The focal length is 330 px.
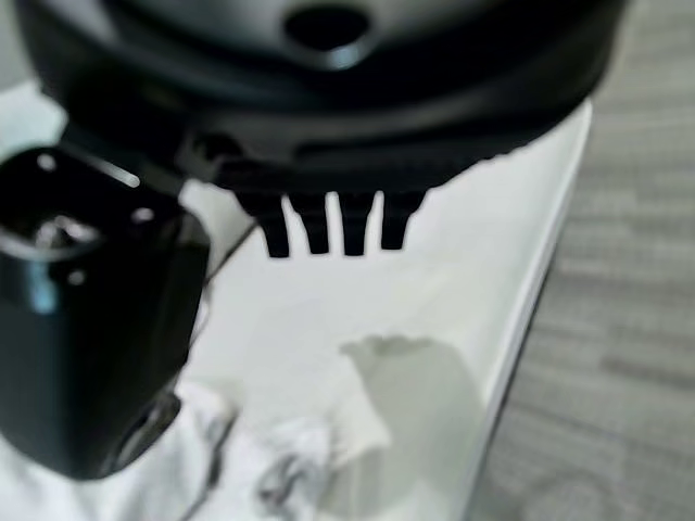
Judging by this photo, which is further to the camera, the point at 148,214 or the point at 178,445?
the point at 178,445

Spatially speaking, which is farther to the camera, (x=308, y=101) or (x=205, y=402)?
(x=205, y=402)

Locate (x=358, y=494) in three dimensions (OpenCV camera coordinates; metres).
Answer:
(0.009, 0.159, 0.234)

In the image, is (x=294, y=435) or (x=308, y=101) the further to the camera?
(x=294, y=435)

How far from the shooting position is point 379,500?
229 millimetres

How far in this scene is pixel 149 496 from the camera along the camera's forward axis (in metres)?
0.258

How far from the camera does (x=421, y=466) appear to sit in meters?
0.238

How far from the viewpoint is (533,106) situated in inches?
1.94

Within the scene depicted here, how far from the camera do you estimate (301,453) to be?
267mm

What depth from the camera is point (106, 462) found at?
0.078 metres

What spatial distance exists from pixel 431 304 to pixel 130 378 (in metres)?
0.276

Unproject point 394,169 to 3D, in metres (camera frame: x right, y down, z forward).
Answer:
(0.010, -0.021, 0.067)

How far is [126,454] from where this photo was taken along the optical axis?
82mm

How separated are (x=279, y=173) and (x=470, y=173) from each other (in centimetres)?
40.5

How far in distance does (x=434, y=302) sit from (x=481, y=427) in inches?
4.35

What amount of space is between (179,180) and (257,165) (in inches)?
0.69

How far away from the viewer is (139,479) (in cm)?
27.2

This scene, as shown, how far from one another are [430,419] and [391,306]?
0.370 ft

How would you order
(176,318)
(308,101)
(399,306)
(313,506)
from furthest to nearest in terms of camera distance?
(399,306) → (313,506) → (176,318) → (308,101)

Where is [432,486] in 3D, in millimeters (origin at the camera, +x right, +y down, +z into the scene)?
(61, 153, 233)

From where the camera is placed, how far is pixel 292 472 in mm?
259

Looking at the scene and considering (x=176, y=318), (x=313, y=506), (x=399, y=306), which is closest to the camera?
(x=176, y=318)

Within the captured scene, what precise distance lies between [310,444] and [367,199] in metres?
0.238
